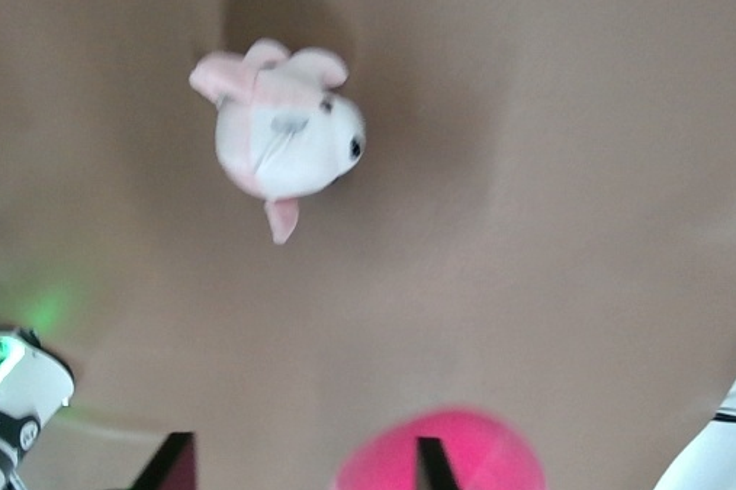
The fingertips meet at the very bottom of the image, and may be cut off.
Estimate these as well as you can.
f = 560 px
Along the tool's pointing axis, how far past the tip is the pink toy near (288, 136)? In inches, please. 10.6
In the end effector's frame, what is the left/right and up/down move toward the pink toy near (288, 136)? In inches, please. 1.1 to the left, 5.5 up
